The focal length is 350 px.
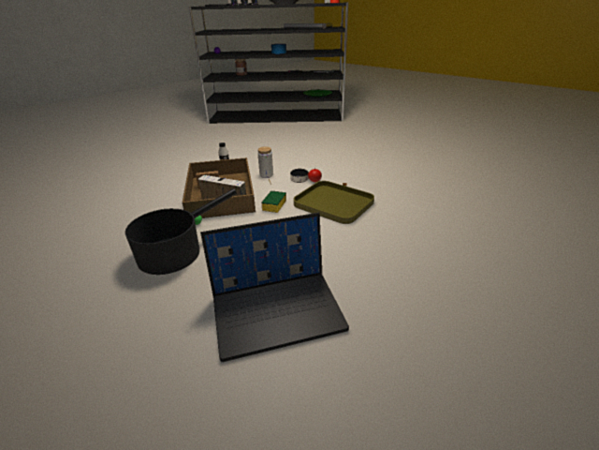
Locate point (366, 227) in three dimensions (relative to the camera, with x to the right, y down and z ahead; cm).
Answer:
(23.6, 0.8, 122.6)

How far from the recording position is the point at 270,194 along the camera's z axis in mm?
1369

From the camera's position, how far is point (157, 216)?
1136mm

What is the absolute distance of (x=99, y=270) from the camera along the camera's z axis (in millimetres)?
1056

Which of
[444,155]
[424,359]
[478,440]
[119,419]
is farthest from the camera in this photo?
[444,155]

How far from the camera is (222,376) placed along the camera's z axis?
746 millimetres

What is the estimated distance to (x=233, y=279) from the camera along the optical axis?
930mm

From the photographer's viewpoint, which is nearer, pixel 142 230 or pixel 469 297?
pixel 469 297

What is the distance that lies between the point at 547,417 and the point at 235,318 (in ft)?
2.216

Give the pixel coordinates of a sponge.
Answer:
(273, 202)

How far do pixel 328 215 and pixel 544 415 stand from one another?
80.8 cm

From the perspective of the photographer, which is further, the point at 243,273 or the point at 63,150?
the point at 63,150

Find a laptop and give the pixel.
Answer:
(270,286)

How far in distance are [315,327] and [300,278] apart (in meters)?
0.180

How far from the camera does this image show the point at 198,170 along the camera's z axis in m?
1.587

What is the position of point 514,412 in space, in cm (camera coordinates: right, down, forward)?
(41.3, 35.9, 66.9)

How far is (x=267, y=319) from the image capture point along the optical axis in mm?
863

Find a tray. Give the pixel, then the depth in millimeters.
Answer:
[334,202], 1380 millimeters

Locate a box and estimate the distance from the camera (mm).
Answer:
[219, 187], 1349 mm

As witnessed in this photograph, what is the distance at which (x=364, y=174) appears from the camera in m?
1.597

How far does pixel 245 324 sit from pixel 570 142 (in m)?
2.044
